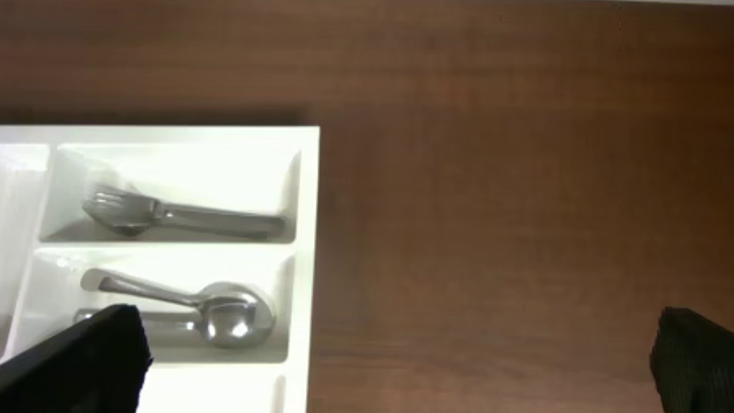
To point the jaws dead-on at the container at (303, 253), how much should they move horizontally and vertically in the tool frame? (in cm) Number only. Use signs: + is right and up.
[-8.3, -22.3]

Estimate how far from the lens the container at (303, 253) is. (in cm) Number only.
48.0

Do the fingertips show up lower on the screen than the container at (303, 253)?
yes

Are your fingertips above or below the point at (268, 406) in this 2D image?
above

